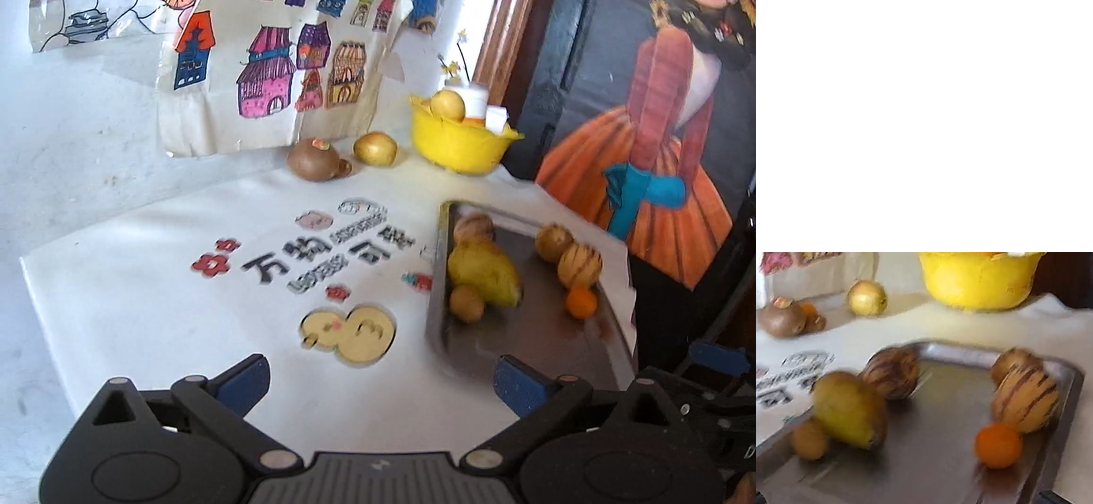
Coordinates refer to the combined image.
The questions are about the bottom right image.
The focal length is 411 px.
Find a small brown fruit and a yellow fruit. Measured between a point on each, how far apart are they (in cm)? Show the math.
Small brown fruit: at (810, 441), depth ≈ 29.4 cm
Yellow fruit: at (868, 298), depth ≈ 56.2 cm
Difference in the image plane ≈ 17.0 cm
Depth difference = 56.2 - 29.4 = 26.8 cm
Straight-line distance = √(difference in the image plane² + depth difference²) = √(17.0² + 26.8²) = 31.7 cm
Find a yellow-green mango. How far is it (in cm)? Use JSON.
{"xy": [848, 408], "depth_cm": 29.1}
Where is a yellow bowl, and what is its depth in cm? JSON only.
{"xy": [975, 279], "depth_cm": 54.3}
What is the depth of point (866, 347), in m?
0.49
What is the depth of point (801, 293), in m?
0.57
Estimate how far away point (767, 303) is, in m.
0.53
